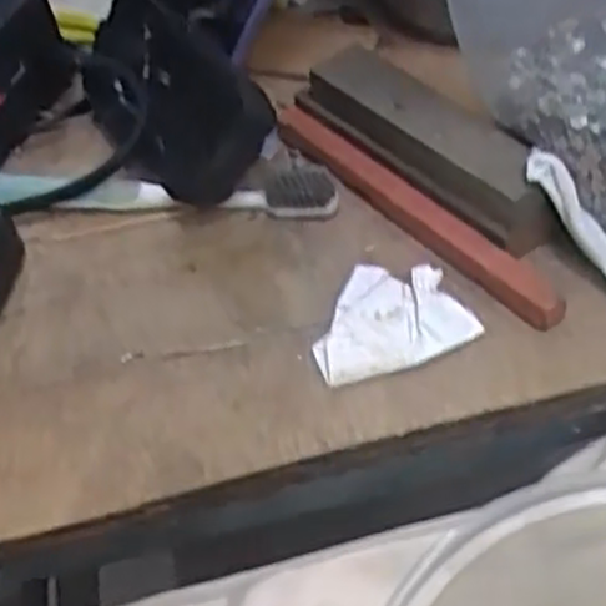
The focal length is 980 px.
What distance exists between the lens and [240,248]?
1.215 feet

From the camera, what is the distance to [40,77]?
428mm

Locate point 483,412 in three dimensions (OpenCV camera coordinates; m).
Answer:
(0.057, 0.035, 0.307)

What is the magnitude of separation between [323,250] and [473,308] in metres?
0.06

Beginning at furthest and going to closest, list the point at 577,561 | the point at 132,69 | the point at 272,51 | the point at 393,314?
the point at 272,51, the point at 132,69, the point at 393,314, the point at 577,561

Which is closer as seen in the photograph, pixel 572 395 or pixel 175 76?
pixel 572 395

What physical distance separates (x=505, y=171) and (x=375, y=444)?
0.11 metres

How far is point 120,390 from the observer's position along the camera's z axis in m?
0.33

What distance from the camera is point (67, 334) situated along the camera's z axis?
34.5 cm

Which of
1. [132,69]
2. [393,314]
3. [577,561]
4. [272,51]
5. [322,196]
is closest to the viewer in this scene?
[577,561]

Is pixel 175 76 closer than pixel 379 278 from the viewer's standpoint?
No

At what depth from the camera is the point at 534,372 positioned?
1.026ft

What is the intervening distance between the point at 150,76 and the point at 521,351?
202mm

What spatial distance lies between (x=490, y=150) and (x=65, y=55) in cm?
20.1

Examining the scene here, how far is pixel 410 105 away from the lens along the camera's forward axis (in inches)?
14.37

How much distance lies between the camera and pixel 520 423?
0.31 meters

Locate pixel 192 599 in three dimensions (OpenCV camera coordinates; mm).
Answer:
(-34, 92, 307)

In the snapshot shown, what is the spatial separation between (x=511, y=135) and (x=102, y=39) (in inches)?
7.29

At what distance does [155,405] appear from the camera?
323 millimetres

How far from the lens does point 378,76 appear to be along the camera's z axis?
39.0cm

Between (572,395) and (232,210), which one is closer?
(572,395)

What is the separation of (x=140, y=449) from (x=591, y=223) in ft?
0.55

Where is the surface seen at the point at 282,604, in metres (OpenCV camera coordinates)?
(-0.006, 0.089, 0.289)
